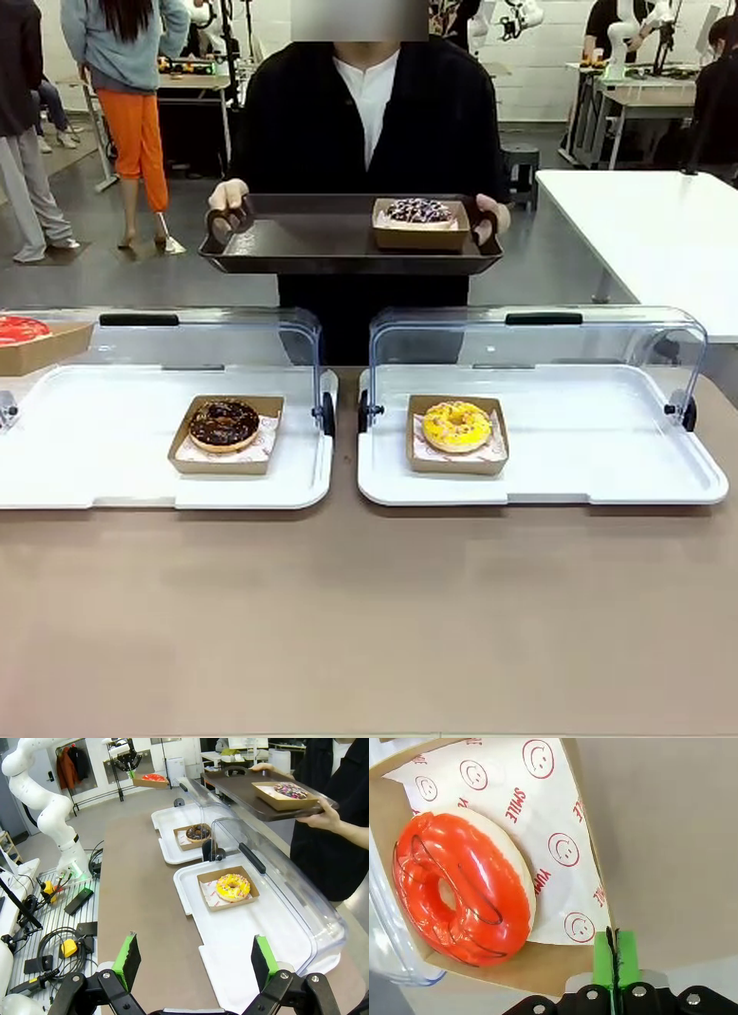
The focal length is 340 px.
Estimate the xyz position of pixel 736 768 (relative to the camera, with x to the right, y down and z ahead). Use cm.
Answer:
(20.4, -12.0, 33.3)

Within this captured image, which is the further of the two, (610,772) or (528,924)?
(610,772)

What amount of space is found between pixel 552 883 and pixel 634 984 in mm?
76

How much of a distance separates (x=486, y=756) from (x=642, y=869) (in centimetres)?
28.1

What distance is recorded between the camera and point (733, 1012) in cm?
9.2

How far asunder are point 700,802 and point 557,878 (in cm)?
25.8

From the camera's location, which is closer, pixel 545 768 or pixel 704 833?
pixel 545 768

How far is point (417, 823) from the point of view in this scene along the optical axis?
165 mm

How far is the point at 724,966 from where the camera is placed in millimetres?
1317

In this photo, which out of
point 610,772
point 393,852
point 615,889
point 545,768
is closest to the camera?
point 545,768

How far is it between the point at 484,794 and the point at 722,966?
1441mm

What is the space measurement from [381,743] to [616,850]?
1.086 ft

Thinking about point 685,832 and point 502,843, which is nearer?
point 502,843

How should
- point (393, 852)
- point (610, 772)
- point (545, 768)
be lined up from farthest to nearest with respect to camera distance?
point (610, 772)
point (393, 852)
point (545, 768)

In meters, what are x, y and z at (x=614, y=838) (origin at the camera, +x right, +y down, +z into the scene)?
(0.070, -0.043, 0.390)

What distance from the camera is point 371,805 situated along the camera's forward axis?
18.5 cm

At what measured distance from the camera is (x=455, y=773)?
171 millimetres

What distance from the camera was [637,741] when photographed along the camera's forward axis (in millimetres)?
344

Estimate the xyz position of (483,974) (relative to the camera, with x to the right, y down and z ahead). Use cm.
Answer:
(-4.3, 5.9, 19.9)

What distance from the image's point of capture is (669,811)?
0.367 meters

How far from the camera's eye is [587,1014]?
3.93 inches

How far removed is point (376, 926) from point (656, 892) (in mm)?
313

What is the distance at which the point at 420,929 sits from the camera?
185mm
